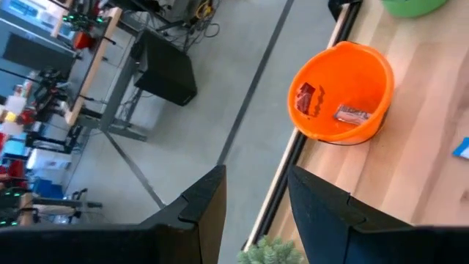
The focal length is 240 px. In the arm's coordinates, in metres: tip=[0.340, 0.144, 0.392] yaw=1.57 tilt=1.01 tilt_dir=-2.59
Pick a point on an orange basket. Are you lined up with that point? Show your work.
Orange basket: pixel (344, 78)
Spot straight below the gripper: (403, 228)
Offset right in the image: about -0.015 m
Offset up in the image: about 0.267 m
Image right, in the arm's axes = (cos(yaw), sin(yaw)) = (cos(1.57), sin(1.57)) = (0.001, 1.000)
Image up, in the arm's axes = (-sin(yaw), cos(yaw)) = (-1.000, 0.001)
Move = offset right * image right + offset up * image up = -0.015 * (0.001, 1.000) + 0.267 * (-1.000, 0.001) = (-0.267, -0.015) m
Goal = tip + move = (0.340, 0.144) + (-0.267, -0.015) = (0.073, 0.129) m
Length of the move = sqrt((-0.267)^2 + (-0.015)^2) = 0.267 m
Lined up (within 0.02 m)? 0.267 >= 0.02, so no
